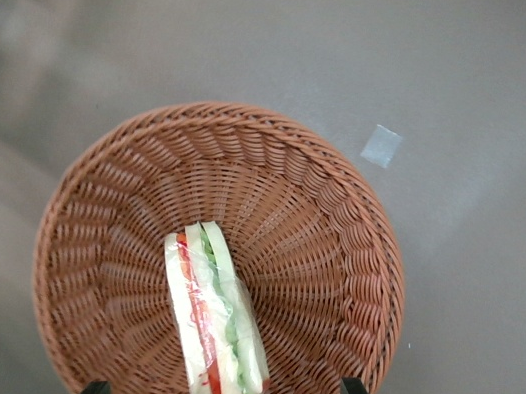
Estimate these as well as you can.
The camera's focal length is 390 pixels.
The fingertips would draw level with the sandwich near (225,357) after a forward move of 8 centimeters.
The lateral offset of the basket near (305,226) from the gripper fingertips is 6 centimeters to the right.
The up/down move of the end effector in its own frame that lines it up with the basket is 4 centimeters up.
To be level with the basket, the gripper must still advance 17 centimeters.
